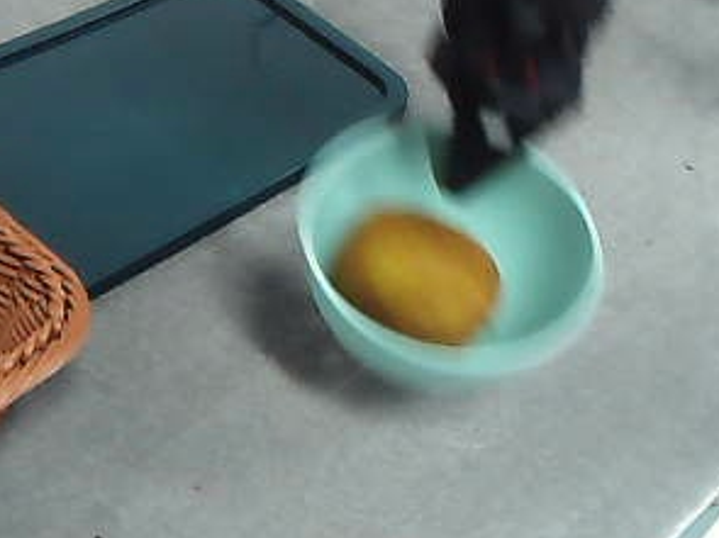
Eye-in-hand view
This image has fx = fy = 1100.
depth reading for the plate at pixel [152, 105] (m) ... 0.584
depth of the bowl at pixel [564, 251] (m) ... 0.480
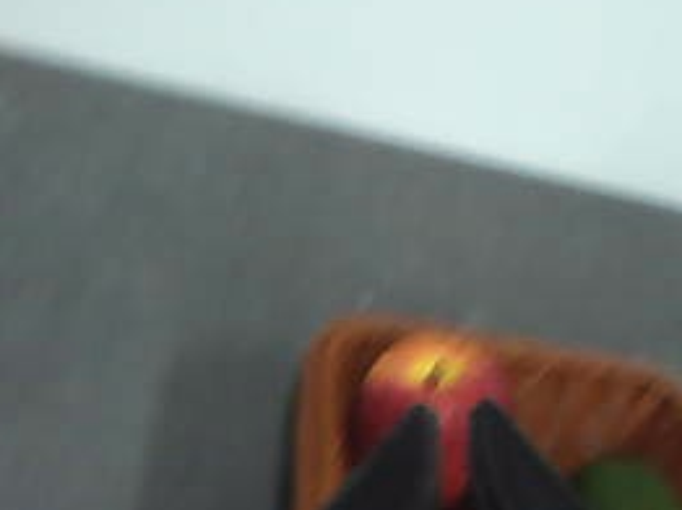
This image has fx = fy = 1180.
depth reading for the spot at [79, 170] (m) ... 0.707
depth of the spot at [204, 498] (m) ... 0.522
